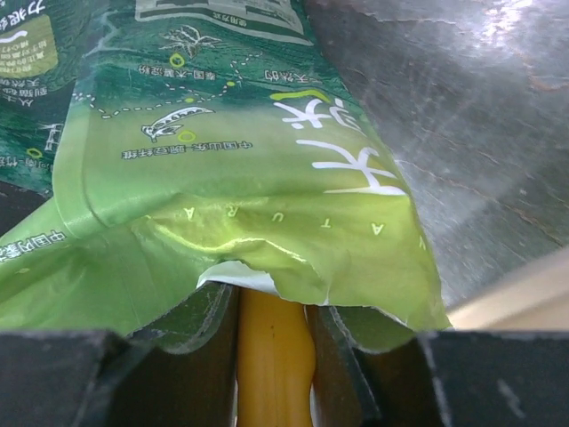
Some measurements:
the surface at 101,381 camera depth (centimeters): 3
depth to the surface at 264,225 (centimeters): 10
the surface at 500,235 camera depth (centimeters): 21
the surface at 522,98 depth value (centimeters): 18
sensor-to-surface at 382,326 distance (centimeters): 8
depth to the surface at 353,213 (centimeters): 11
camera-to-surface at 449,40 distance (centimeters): 20
